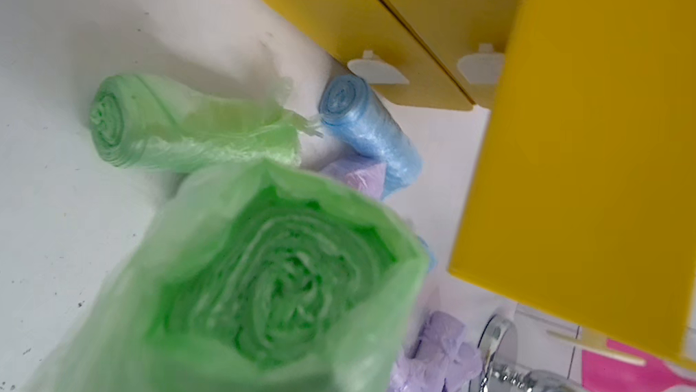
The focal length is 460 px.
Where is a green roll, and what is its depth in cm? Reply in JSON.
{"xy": [162, 125], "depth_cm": 19.6}
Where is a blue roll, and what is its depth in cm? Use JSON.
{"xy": [354, 117], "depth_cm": 30.9}
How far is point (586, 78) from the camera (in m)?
0.139
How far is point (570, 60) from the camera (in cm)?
14.3
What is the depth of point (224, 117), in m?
0.227
